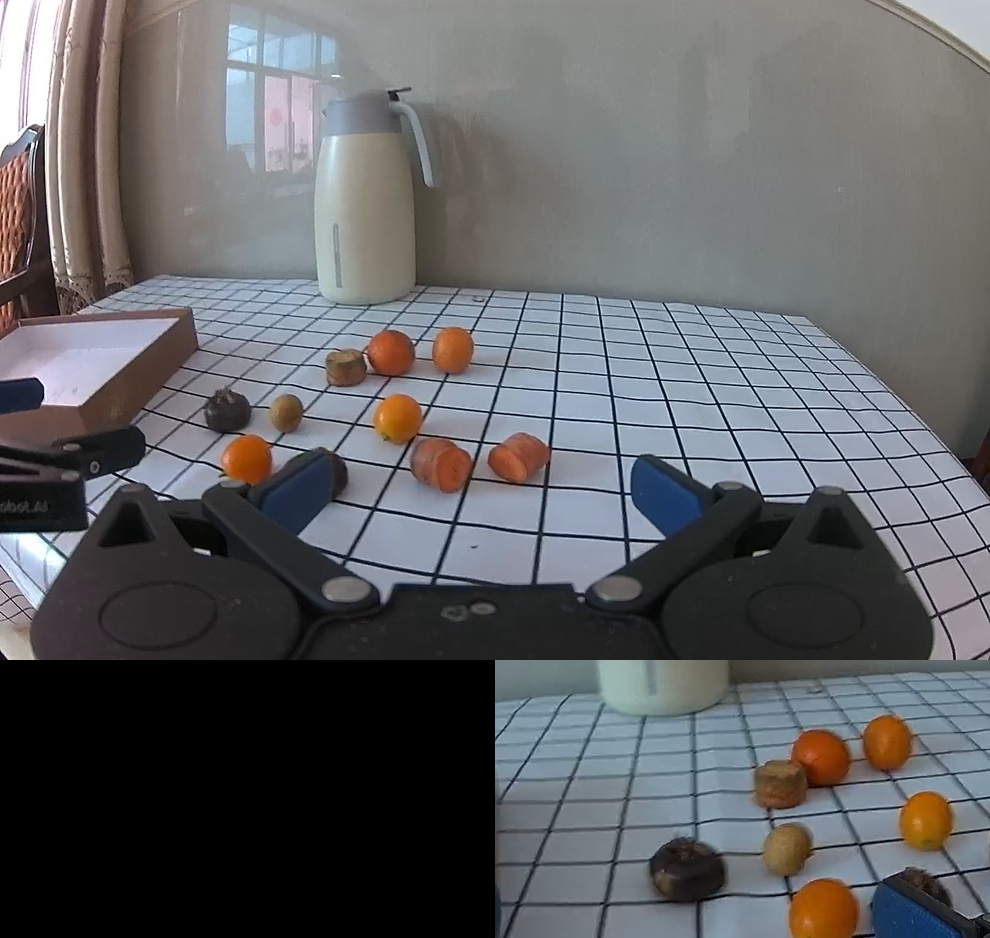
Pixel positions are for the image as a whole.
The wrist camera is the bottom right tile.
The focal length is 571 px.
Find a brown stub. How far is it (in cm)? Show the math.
Location: (778, 784)
Endpoints: (753, 785), (807, 785)
Size in pixels = 807 - 753 = 54 px
Physical size: about 3.6 cm
Distance from the camera = focal length * physical size / size in pixels = 571 * 3.6 / 54 = 38.1 cm
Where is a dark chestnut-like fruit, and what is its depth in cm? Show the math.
Location: (687, 868)
Endpoints: (648, 869), (726, 869)
Size in pixels = 726 - 648 = 78 px
Physical size: about 3.9 cm
Distance from the camera = focal length * physical size / size in pixels = 571 * 3.9 / 78 = 28.6 cm
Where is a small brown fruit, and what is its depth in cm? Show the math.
Location: (785, 847)
Endpoints: (787, 822), (787, 877)
Size in pixels = 877 - 822 = 55 px
Physical size: about 2.9 cm
Distance from the camera = focal length * physical size / size in pixels = 571 * 2.9 / 55 = 30.1 cm
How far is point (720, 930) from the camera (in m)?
0.258
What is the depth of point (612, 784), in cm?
41.8
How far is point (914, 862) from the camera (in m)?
0.294
